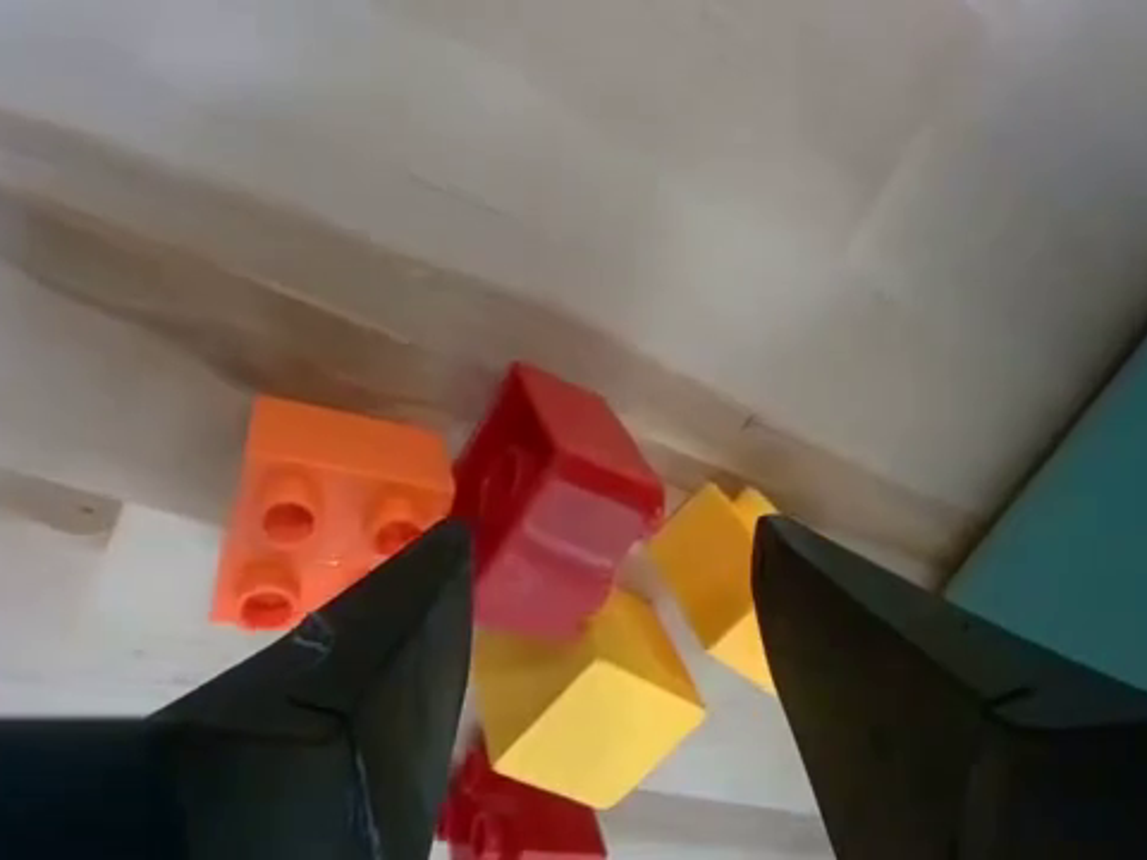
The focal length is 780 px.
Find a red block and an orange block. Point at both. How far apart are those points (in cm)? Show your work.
Red block: at (557, 488), depth ≈ 11.1 cm
Orange block: at (347, 488), depth ≈ 11.6 cm
Gap across the image ≈ 3.1 cm
Depth gap = 11.6 - 11.1 = 0.5 cm
Distance = √(gap across the image² + depth gap²) = √(3.1² + 0.5²) = 3.1 cm
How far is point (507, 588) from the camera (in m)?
0.118
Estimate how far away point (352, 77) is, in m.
0.109
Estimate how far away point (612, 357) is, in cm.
14.0
